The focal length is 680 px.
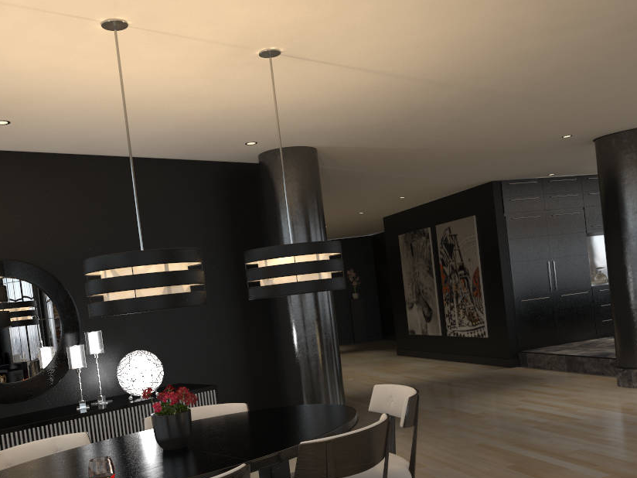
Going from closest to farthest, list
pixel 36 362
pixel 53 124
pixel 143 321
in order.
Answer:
pixel 53 124, pixel 36 362, pixel 143 321

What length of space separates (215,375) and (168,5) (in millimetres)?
3746

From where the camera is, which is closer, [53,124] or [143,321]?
[53,124]

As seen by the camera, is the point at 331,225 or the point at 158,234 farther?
the point at 331,225

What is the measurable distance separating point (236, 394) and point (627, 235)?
4443 mm

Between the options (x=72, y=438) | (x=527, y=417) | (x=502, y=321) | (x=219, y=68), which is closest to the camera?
(x=72, y=438)

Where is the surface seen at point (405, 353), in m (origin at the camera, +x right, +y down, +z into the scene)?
(1.68, 2.21, 13.01)

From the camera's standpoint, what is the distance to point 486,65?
4539 millimetres

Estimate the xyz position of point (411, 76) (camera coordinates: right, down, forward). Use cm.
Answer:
(60, -104, 457)

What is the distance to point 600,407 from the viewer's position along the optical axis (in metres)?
6.50

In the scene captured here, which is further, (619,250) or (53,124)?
(619,250)

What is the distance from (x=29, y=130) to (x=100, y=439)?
2.19m

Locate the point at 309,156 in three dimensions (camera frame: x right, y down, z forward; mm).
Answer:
(-81, -736, 6301)

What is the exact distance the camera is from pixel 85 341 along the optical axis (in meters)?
5.35

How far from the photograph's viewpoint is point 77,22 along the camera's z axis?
318 cm

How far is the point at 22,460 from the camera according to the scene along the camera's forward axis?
3.37 meters

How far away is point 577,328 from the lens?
1030 cm

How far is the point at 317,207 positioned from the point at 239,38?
9.25ft

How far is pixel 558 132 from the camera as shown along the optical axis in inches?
278

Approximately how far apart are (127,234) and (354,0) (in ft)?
10.5

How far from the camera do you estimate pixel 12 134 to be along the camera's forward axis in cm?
479

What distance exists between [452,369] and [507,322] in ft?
3.81

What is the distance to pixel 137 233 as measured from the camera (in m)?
5.80
